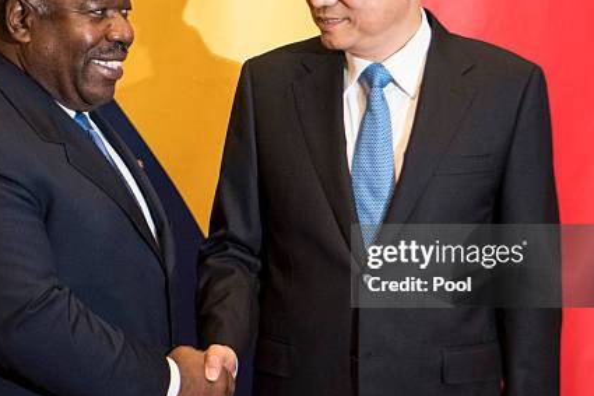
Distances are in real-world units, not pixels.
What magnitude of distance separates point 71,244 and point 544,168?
981mm

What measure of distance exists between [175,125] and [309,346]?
0.95 m

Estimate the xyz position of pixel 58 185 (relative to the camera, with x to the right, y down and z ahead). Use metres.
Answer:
(-0.41, -0.02, 1.93)

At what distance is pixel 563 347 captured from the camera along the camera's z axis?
300 cm

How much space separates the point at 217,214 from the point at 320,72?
0.38m

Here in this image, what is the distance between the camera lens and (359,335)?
2.26m

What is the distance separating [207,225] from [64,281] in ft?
3.79

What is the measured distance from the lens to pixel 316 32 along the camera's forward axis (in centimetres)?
305

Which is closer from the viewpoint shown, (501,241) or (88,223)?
(88,223)

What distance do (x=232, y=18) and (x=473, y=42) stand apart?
0.83m

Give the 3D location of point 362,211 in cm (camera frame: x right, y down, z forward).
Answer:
(13, 3, 228)

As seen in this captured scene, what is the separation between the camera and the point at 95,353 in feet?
6.17

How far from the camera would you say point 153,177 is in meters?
3.04

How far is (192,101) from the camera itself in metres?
3.03

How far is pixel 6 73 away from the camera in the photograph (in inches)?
79.0

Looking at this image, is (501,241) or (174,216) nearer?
(501,241)

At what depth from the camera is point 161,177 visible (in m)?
3.04

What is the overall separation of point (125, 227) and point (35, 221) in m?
0.20

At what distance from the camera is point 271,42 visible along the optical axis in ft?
10.00

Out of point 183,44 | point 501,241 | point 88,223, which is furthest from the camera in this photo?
point 183,44

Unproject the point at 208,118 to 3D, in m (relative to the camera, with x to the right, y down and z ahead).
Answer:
(-0.24, -0.21, 3.05)

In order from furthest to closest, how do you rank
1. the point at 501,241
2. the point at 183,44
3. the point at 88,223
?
the point at 183,44 > the point at 501,241 > the point at 88,223

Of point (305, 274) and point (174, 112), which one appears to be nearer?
point (305, 274)
